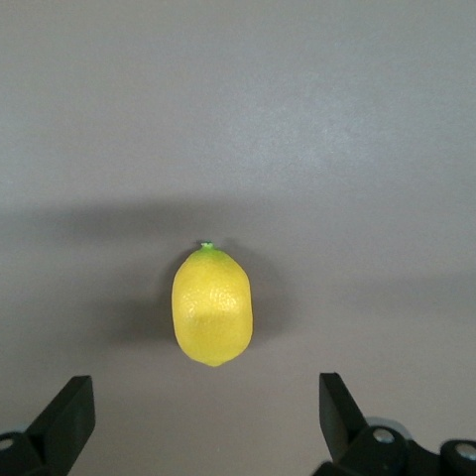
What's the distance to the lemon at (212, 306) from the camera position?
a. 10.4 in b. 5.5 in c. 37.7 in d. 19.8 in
a.
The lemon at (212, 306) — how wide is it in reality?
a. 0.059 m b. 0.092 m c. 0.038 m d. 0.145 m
a.
